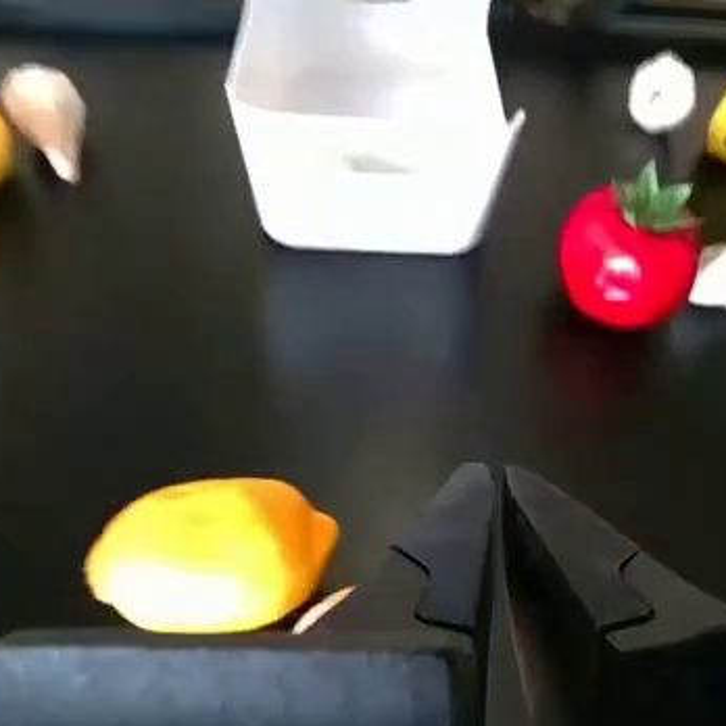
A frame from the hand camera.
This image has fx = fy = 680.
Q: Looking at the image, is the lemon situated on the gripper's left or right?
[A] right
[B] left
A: [B]
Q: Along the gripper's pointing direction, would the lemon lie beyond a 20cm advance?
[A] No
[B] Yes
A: [A]
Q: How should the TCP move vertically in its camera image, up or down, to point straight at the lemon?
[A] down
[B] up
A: [A]
